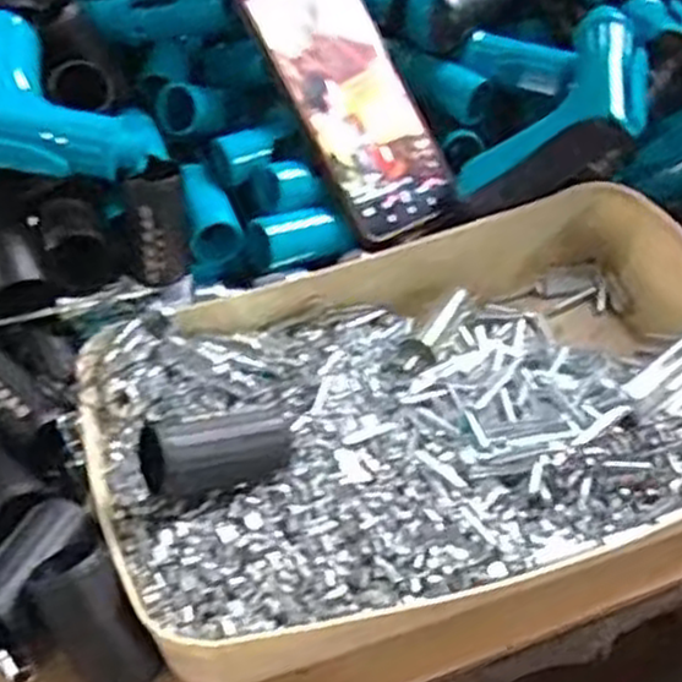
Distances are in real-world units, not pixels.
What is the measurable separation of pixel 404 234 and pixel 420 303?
0.140 ft

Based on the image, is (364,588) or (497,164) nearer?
(364,588)

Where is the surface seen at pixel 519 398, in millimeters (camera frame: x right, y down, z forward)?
(91, 29, 456)

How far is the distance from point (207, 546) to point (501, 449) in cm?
14.1

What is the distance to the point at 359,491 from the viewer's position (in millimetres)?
410

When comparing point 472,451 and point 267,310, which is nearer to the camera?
point 472,451

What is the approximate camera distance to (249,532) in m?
0.389

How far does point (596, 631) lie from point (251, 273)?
275 mm

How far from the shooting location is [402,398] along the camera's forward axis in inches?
18.43

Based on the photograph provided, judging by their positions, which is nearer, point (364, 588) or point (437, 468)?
point (364, 588)

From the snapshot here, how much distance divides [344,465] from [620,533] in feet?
0.420

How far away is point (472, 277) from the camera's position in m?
0.548

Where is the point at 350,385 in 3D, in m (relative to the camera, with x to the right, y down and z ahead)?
(0.005, 0.024, 0.490)

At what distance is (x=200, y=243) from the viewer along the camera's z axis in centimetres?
51.3

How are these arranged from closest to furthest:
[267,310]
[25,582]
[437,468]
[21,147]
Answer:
[25,582]
[437,468]
[21,147]
[267,310]

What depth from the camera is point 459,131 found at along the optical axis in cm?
57.3

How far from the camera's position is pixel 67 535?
1.288 feet

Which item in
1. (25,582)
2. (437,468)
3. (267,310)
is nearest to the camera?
(25,582)

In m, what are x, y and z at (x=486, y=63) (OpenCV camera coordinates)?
(0.091, -0.172, 0.570)

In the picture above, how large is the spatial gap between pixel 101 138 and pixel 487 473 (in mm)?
260

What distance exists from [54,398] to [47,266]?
0.240 ft

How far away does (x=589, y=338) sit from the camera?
513 mm

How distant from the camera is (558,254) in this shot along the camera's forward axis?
1.834ft
